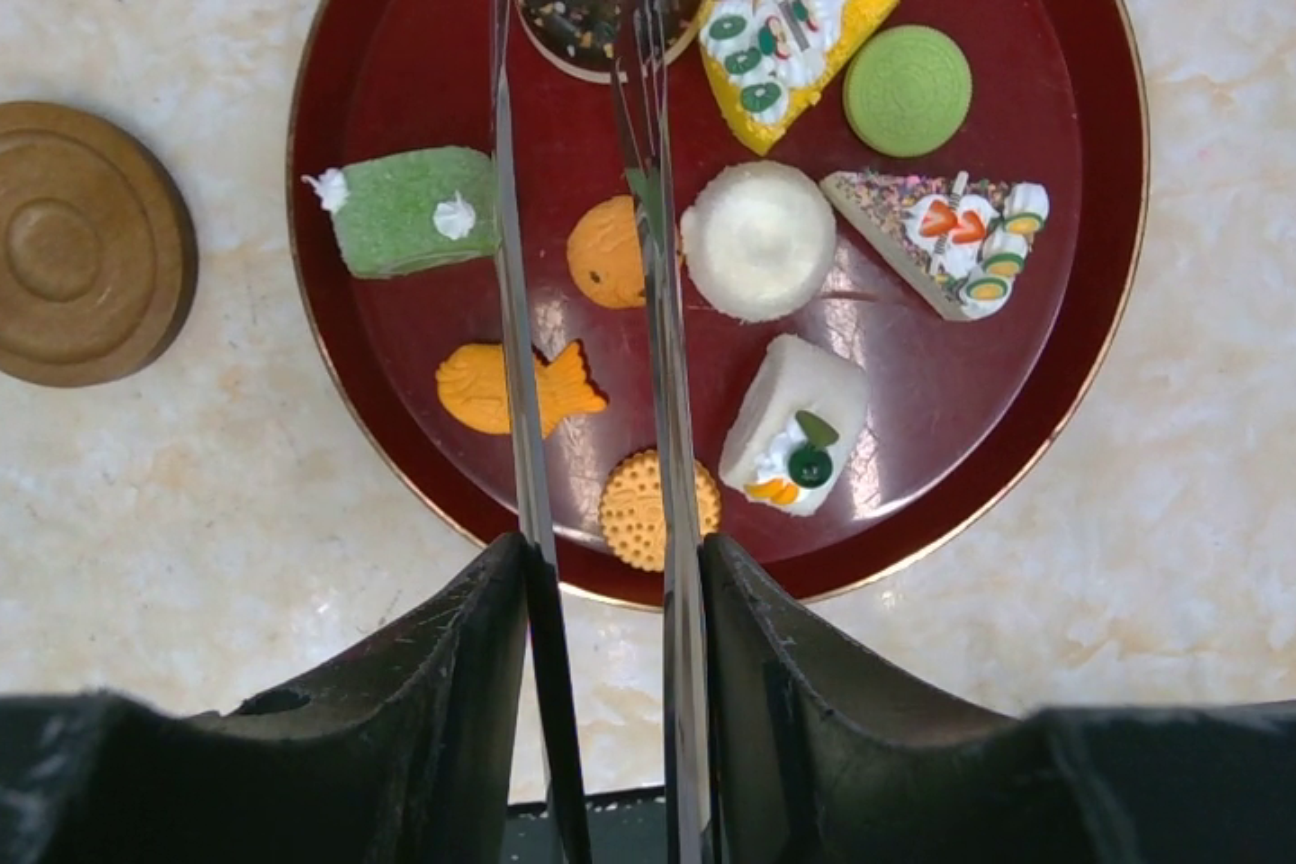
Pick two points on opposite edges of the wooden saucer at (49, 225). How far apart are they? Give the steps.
True size ≈ 10.8 cm
Opposite edges: (54, 105), (54, 384)
Size in the image = 384 - 105 = 279 px
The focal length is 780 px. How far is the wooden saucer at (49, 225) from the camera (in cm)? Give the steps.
Depth = focal length * true size / size in the image = 780 * 10.8 / 279 = 30.2 cm
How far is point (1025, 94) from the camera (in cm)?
28.3
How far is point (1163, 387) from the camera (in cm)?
30.4
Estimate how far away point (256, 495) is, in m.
0.329
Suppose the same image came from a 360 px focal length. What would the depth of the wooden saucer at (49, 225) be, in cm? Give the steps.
Depth = focal length * true size / size in the image = 360 * 10.8 / 279 = 13.9 cm
